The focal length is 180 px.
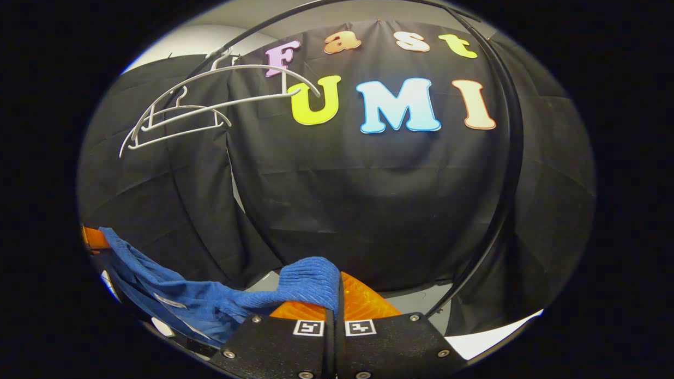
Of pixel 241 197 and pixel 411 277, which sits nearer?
pixel 411 277

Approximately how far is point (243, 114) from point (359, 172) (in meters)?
0.885

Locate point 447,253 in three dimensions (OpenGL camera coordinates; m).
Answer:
(0.582, -0.376, -0.723)

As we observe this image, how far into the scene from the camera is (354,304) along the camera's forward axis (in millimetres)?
89

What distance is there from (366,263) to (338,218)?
1.053 feet

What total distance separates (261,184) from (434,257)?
1.079 m

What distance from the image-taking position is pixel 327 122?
0.768 meters

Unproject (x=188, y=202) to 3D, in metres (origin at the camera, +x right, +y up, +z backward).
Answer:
(-1.003, -0.088, -0.859)

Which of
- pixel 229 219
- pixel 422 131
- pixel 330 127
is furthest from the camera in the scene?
pixel 229 219

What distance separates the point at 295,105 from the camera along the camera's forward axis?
82.5 cm

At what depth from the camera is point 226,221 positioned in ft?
3.297

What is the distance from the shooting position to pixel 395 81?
616 millimetres

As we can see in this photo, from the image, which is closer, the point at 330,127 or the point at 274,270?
the point at 330,127

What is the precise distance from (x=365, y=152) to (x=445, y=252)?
2.313 ft

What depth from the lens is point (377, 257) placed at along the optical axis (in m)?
0.800

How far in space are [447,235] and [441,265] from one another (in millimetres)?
248

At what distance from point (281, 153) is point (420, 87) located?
2.562ft

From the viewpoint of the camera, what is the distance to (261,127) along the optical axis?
0.922 metres

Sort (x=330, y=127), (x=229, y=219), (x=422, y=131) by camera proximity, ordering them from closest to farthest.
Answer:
(x=422, y=131)
(x=330, y=127)
(x=229, y=219)

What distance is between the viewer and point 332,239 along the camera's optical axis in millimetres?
849

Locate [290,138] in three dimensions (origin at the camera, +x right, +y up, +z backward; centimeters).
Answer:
(-24.3, 30.8, -85.6)

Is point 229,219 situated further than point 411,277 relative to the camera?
Yes

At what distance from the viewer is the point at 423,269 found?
782 millimetres
